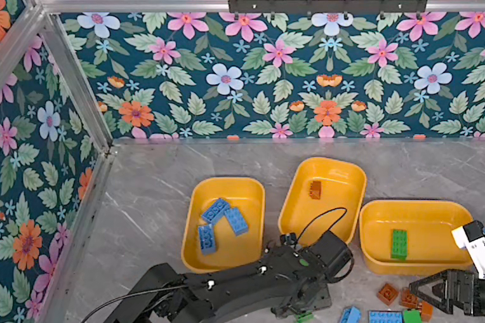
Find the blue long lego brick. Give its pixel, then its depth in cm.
(221, 205), 106.4 cm
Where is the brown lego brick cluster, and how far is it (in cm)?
(387, 293), 94.2 cm
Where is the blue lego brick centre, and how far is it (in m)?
(348, 316), 0.894 m
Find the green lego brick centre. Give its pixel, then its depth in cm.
(412, 320), 89.6 cm
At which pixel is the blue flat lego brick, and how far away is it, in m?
(390, 318), 0.898 m
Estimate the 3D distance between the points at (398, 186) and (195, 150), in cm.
52.9
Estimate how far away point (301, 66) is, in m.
1.091
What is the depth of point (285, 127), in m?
1.230
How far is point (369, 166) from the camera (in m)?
1.170
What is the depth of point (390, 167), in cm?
116.9
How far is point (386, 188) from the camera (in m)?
1.126
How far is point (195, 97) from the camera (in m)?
1.150
